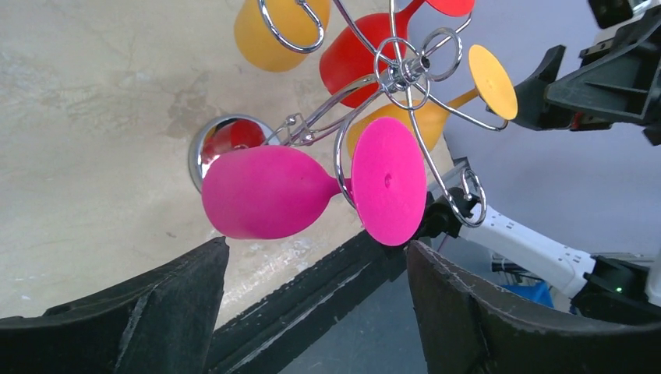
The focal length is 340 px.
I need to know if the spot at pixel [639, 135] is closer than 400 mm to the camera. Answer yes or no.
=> No
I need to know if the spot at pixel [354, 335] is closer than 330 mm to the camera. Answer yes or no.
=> No
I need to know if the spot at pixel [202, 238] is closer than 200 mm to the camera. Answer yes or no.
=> No
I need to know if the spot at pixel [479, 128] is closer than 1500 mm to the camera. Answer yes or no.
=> Yes
